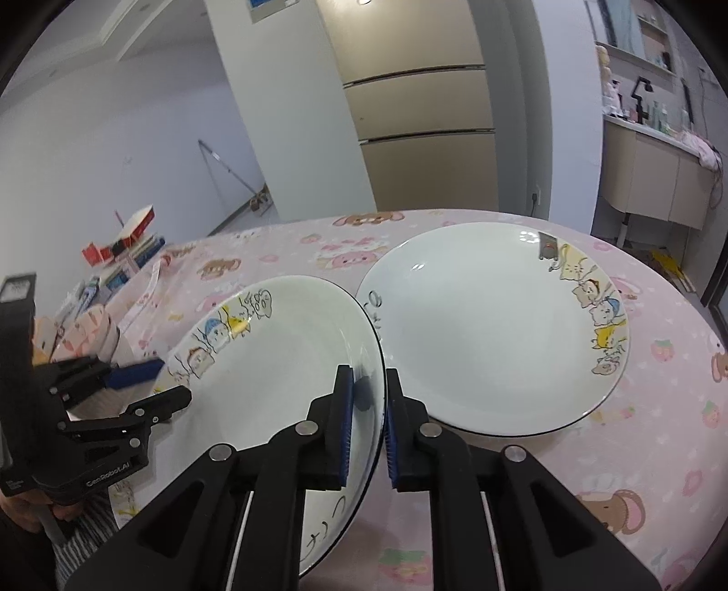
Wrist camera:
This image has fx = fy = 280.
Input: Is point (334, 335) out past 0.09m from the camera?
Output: Yes
